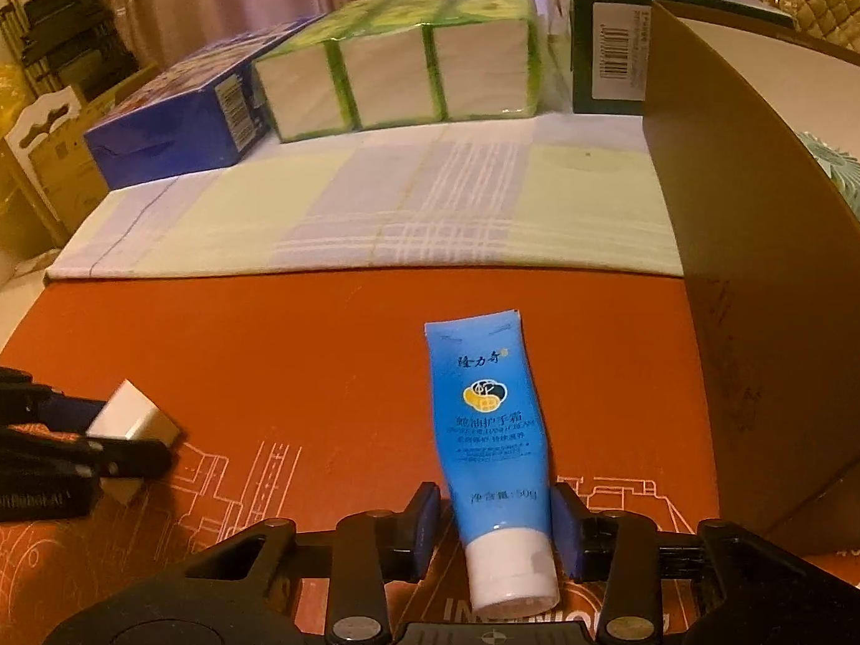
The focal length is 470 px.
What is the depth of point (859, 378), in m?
0.077
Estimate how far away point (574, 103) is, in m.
0.352
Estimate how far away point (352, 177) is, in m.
0.317
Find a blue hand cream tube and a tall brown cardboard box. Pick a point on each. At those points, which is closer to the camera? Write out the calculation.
Blue hand cream tube: pixel (485, 408), depth ≈ 16.7 cm
Tall brown cardboard box: pixel (845, 439), depth ≈ 8.2 cm
Compare the depths: 8.2 < 16.7
Closer: tall brown cardboard box
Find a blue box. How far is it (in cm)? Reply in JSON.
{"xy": [198, 116], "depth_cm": 31.7}
